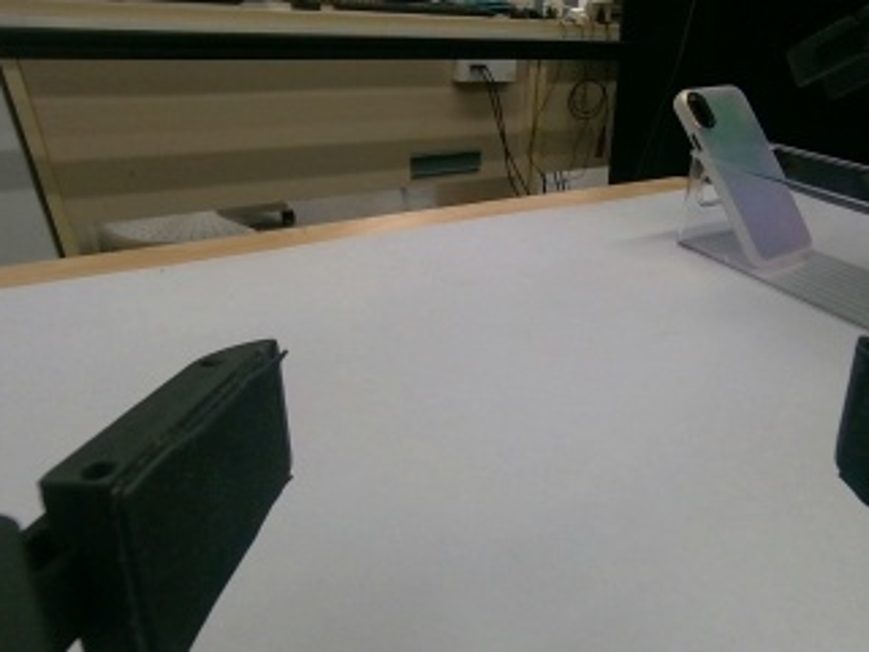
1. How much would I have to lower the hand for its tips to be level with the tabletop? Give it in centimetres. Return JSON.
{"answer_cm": 10.3}
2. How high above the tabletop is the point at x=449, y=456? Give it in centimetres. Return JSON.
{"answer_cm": 0.0}
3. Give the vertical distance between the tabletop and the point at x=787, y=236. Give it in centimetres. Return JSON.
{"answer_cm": 2.8}
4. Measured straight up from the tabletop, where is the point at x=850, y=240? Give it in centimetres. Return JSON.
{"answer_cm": 1.9}
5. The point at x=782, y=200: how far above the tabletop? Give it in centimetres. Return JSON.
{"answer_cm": 4.8}
